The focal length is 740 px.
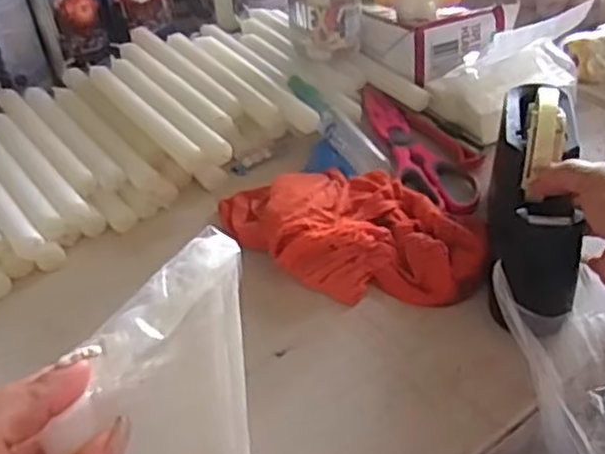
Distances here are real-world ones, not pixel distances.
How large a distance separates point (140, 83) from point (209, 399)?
458 mm

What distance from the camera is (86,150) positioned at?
0.689m

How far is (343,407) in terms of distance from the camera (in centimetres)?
50.5

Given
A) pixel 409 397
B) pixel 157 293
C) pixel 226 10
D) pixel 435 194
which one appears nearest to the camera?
pixel 157 293

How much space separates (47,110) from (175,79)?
0.439 feet

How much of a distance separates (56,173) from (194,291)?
0.400m

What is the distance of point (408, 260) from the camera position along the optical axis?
0.568 m

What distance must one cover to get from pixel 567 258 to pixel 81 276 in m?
0.385

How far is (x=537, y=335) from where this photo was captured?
1.661 ft

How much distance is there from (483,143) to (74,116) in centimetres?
39.5

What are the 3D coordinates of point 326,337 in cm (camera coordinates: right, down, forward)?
(1.9, 8.2, 54.7)

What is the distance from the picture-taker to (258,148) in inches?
28.31

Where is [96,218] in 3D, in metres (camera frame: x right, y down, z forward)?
(-0.174, -0.007, 0.651)

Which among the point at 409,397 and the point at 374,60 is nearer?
the point at 409,397

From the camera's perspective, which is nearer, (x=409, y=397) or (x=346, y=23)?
(x=409, y=397)

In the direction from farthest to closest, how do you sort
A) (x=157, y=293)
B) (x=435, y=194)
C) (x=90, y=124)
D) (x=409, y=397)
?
(x=90, y=124) > (x=435, y=194) > (x=409, y=397) > (x=157, y=293)

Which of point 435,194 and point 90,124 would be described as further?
point 90,124

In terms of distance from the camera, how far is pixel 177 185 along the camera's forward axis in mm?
698

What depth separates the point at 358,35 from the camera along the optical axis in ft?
2.527

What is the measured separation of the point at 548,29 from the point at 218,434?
490 millimetres

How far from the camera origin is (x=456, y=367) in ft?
1.682

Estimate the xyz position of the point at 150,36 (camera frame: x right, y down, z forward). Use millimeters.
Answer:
(-165, -209, 836)

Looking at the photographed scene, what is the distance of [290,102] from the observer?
2.338 ft
